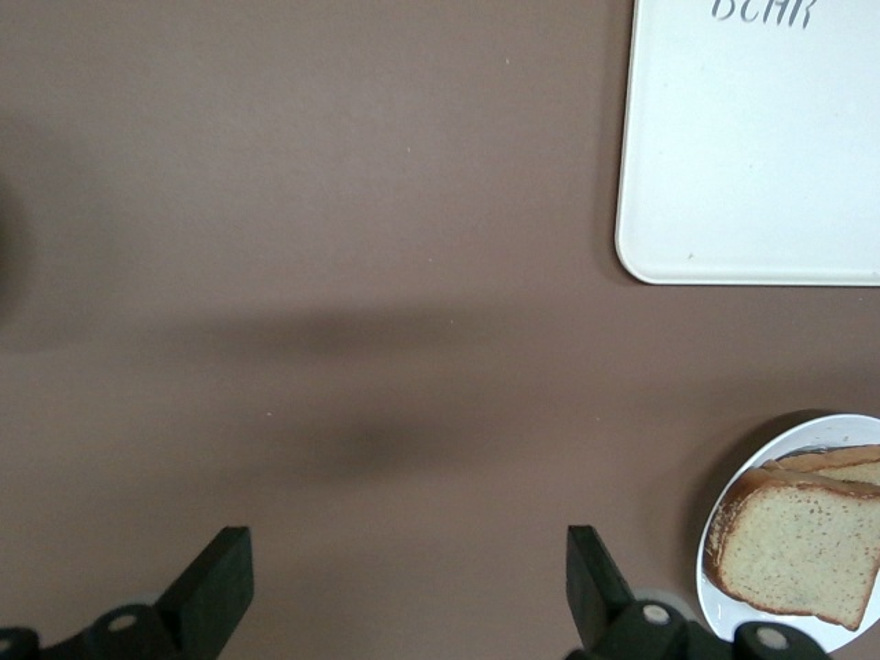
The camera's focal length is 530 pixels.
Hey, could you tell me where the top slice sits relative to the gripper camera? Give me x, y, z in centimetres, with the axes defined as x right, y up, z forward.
(26.4, -15.5, 39.3)

